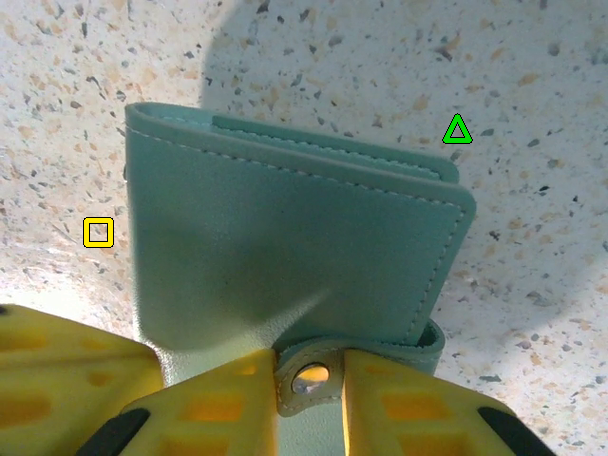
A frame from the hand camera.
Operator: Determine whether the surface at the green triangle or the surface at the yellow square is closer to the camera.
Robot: the surface at the green triangle
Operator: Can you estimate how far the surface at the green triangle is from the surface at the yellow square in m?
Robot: 0.102 metres
